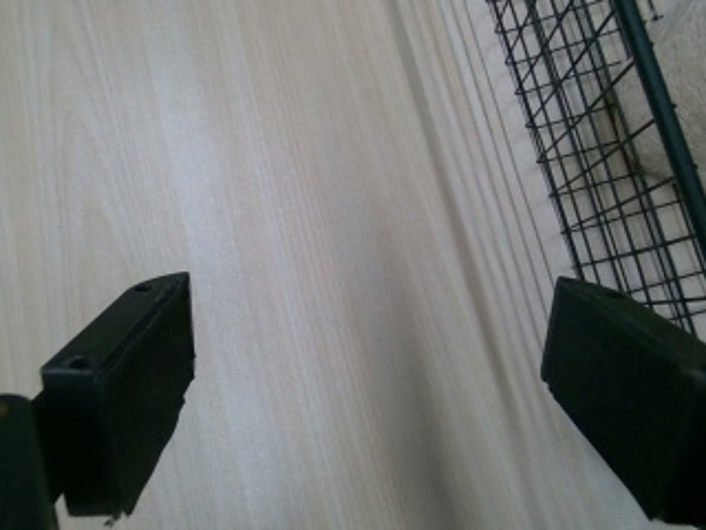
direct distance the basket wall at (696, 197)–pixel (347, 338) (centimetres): 11.4
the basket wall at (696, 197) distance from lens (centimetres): 9.7
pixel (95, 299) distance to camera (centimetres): 18.6
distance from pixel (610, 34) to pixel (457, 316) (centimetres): 11.8
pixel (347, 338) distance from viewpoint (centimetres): 17.8
